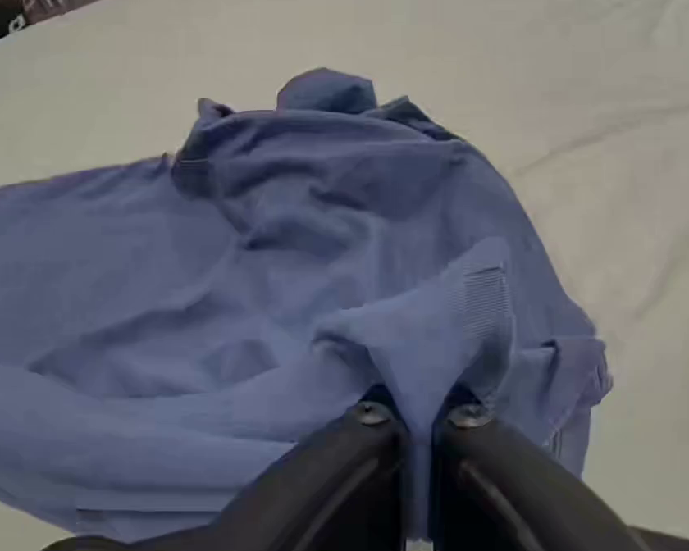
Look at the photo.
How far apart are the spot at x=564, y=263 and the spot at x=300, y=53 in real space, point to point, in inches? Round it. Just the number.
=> 14
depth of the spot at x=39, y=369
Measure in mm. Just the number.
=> 294
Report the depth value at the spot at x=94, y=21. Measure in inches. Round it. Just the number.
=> 29
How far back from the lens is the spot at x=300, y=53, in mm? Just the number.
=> 448
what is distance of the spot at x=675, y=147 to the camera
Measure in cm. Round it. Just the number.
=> 27
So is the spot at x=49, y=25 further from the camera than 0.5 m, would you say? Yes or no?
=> yes
